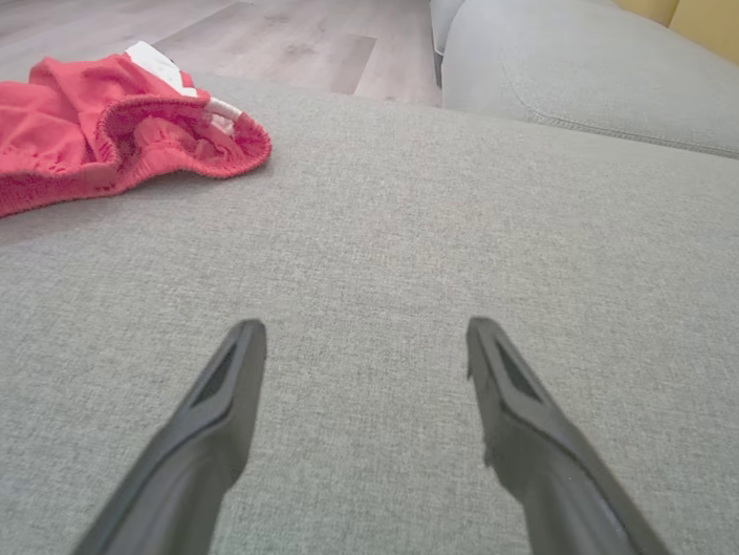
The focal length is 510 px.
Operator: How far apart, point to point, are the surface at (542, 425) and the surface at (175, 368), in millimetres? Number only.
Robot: 153
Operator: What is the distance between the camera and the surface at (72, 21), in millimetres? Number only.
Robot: 1901
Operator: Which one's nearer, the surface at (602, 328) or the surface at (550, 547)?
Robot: surface at (550, 547)
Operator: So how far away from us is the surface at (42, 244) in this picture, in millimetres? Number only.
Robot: 237
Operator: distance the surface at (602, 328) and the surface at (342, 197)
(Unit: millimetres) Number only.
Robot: 152
